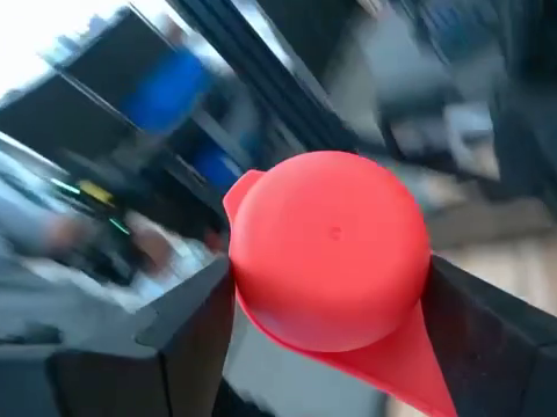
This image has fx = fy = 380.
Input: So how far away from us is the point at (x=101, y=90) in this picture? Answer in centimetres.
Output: 227.0
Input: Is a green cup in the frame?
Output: no
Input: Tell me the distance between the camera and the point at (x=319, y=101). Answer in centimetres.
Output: 40.9
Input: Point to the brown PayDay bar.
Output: brown PayDay bar not visible
